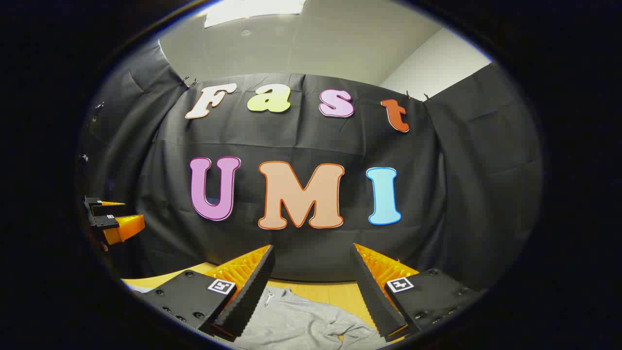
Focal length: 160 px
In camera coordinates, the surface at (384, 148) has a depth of 802 millimeters.
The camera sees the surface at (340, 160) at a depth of 761 millimeters.
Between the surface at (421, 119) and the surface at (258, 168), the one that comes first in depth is the surface at (258, 168).
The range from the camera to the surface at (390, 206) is 681 millimeters.
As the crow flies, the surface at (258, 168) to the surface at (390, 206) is 664 millimeters.
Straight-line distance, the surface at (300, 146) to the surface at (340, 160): 216 millimeters.
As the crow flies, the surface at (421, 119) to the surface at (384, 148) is 553 millimeters.
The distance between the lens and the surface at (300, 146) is 764 millimeters.
